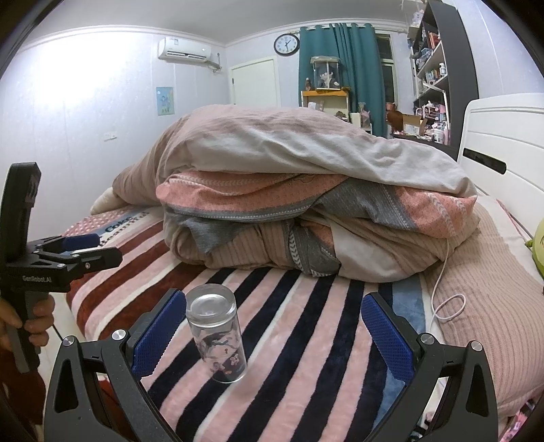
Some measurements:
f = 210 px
Which of the surface at [126, 105] and the surface at [169, 197] is at the greater distance from the camera? Answer: the surface at [126, 105]
From the camera's viewpoint, is the striped blanket at [306, 340] closer in than the surface at [284, 170]? Answer: yes
At what distance from the camera does the surface at [204, 301] appear? Answer: ~8.3 inches
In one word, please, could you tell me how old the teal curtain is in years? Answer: Unknown
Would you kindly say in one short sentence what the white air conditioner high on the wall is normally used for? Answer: It is normally used to cool the air in a room.
Straight-line distance, the surface at [354, 73] to the surface at [126, 105]? Answer: ~114.1 inches
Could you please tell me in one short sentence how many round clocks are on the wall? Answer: There is one round clock on the wall.
